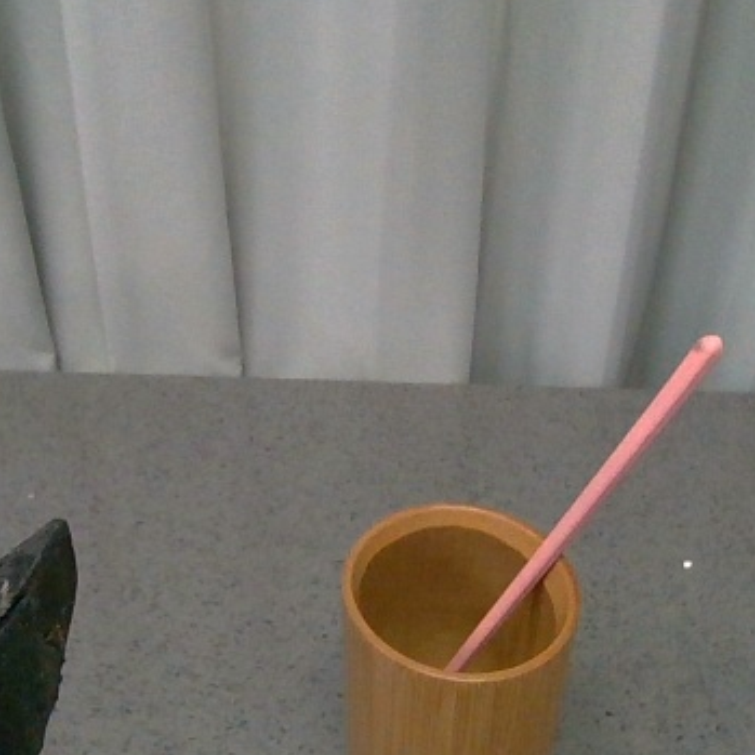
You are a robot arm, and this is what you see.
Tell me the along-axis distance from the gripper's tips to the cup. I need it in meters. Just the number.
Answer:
0.104
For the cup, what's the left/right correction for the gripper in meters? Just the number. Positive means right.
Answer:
+0.028
